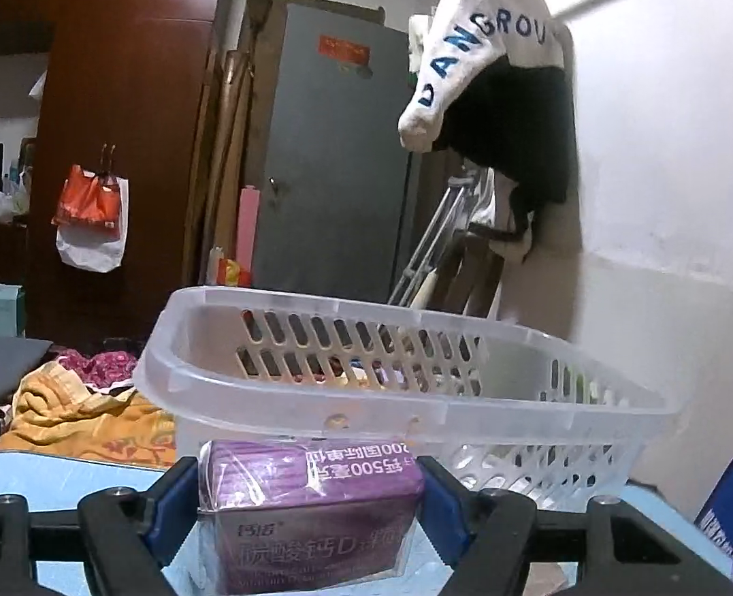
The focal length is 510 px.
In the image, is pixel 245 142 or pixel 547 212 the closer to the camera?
pixel 547 212

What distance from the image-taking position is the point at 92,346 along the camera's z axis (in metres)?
2.133

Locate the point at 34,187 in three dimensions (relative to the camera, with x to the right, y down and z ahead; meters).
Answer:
(-1.513, -0.559, 1.955)

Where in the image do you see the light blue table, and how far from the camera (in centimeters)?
(34,482), 26.2 centimeters

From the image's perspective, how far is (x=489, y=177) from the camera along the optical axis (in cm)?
143.8

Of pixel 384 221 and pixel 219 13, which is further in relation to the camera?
pixel 384 221

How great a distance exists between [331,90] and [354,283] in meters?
1.043

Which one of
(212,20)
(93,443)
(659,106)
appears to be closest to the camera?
(93,443)

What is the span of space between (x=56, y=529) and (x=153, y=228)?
89.49 inches

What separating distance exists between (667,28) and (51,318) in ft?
8.424

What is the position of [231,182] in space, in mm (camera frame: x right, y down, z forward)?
(-681, -602, 2502)

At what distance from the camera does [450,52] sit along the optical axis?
1087 millimetres

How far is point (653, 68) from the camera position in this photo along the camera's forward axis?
3.115ft

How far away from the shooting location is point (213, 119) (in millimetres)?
2338

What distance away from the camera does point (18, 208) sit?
6.651ft

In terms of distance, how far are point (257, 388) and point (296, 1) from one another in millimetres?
2947

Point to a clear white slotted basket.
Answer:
(395, 380)

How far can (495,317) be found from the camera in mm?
1616

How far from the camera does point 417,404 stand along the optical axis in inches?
7.34

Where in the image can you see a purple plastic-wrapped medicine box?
(310,516)
